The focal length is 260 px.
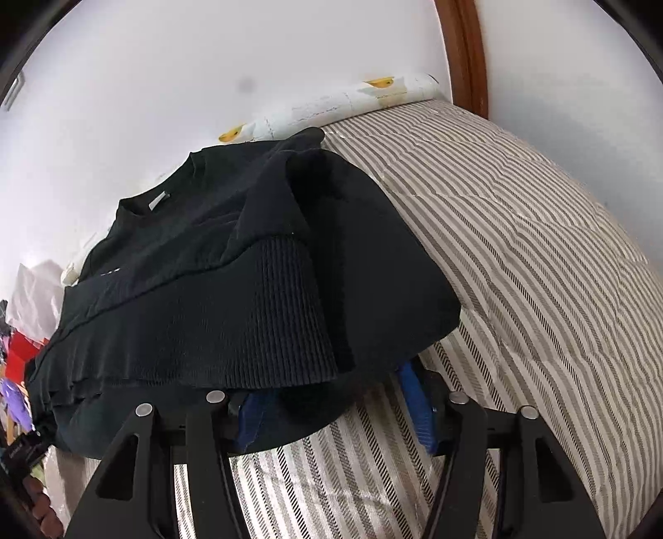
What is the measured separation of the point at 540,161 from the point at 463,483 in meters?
0.297

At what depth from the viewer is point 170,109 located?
10.78 inches

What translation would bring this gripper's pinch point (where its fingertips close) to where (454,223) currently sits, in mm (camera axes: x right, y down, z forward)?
(84, -79, 39)

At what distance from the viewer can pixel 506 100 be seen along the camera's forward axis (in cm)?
29.2

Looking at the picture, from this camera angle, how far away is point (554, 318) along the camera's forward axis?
10.9cm

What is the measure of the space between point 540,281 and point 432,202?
0.103m

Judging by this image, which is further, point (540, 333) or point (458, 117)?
point (458, 117)

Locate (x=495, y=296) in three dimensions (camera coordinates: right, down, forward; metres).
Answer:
(0.094, 0.008, 0.130)

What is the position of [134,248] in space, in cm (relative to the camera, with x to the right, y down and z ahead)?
(-27.4, -4.6, 26.8)

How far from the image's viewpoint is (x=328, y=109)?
0.314 metres

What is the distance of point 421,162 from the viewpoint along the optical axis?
0.732ft

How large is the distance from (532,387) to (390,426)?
7.7 cm

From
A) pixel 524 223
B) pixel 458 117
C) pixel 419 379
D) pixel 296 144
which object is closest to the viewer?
pixel 419 379

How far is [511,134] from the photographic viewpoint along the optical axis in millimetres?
227

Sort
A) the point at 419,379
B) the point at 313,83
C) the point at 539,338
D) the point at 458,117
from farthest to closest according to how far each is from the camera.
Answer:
the point at 313,83 > the point at 458,117 > the point at 539,338 > the point at 419,379

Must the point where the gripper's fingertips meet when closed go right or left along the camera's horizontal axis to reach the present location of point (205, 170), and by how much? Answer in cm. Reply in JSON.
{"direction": "left", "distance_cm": 17.0}

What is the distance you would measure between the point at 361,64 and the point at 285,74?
126 mm

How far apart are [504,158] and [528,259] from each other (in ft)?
0.458

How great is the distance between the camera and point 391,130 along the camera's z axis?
0.932 ft

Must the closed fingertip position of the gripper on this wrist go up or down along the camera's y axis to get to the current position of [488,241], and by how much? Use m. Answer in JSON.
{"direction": "up", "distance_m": 0.064}

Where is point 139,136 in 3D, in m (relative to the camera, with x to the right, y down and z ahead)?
(-0.330, -0.244, 0.281)

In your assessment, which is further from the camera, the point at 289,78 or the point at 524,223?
the point at 289,78

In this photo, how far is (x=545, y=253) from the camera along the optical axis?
5.26 inches

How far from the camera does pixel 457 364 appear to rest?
11.6 cm

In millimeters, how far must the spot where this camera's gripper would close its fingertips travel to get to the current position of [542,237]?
165

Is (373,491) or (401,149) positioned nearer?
(373,491)

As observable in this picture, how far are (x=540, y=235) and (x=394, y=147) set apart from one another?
0.181 metres
